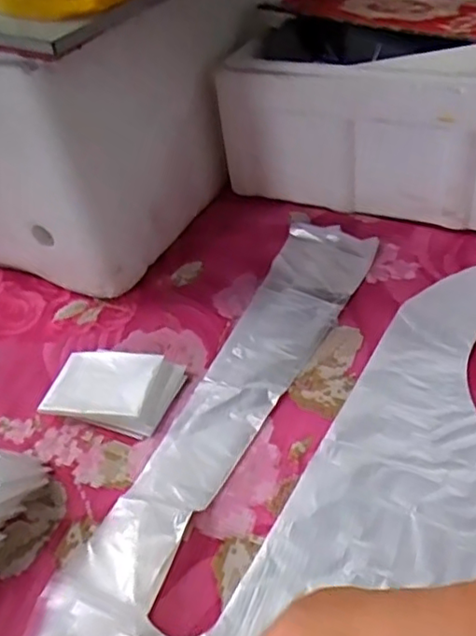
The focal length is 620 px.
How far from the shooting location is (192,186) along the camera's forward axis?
0.659 metres

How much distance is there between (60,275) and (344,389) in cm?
29.3

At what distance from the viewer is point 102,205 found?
54.4 cm

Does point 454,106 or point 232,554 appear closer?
point 232,554

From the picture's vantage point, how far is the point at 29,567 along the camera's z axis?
0.414 m

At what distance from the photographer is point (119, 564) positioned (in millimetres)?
386

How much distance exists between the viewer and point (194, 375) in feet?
1.694

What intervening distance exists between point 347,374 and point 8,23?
38.5cm

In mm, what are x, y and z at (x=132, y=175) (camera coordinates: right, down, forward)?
(-98, -132, 571)

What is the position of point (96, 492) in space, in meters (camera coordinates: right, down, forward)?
(-0.099, 0.122, 0.449)

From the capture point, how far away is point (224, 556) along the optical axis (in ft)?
1.314

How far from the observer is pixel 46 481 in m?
0.457

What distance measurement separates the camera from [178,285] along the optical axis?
60.2 cm

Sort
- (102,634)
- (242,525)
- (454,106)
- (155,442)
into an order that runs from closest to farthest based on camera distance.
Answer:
(102,634)
(242,525)
(155,442)
(454,106)

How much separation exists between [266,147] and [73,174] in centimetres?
21.8

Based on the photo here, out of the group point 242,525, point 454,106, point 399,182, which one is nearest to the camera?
point 242,525

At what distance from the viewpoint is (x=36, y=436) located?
492 millimetres

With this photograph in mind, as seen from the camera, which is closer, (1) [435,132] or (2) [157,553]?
(2) [157,553]

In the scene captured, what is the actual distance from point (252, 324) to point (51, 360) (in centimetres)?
17.8

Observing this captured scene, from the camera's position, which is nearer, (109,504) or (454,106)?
(109,504)

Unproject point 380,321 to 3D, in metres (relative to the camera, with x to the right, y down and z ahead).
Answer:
(0.124, 0.003, 0.532)

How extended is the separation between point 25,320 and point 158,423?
0.627ft

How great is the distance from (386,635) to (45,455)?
29.8 cm
